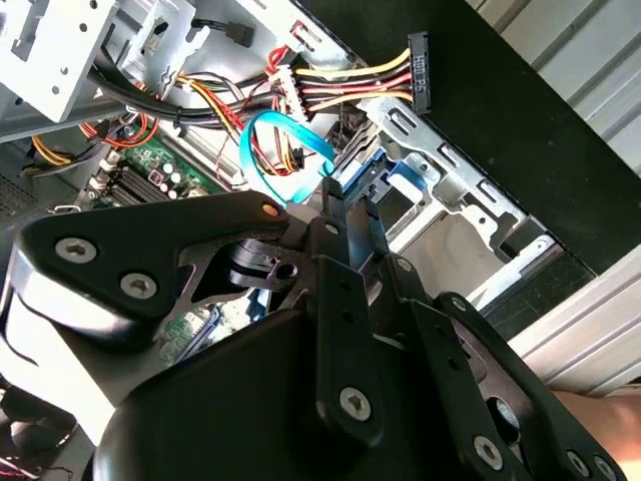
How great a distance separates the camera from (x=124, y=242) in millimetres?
76

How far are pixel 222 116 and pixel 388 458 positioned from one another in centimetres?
22.8

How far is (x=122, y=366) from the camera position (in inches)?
2.65

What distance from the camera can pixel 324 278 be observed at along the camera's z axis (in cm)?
9.3

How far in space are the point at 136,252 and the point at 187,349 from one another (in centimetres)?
36.5

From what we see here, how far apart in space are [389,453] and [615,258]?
14.5 cm

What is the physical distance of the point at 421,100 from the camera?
12.9cm

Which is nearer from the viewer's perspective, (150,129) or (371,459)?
(371,459)

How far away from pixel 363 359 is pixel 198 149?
29.9 centimetres

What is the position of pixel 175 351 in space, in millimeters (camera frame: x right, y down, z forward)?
(-152, 119, 417)

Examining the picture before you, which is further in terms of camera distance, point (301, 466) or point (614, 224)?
point (614, 224)

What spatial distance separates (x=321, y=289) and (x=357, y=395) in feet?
0.091

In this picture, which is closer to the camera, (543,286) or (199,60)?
(543,286)

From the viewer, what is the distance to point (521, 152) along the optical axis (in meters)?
0.147

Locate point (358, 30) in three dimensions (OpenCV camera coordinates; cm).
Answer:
(1.3, -7.2, 13.6)

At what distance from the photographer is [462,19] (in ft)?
0.432

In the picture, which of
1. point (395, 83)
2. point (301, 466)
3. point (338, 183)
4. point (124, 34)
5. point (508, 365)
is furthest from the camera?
point (124, 34)

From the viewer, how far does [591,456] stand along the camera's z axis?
8.4cm

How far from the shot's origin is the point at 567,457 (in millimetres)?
80

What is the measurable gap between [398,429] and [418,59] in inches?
4.20

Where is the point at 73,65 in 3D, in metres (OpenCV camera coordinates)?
(-0.102, -0.072, 0.163)

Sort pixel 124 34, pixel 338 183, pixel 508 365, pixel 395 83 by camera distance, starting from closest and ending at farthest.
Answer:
pixel 508 365
pixel 395 83
pixel 338 183
pixel 124 34

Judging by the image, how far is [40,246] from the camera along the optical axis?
0.066 m
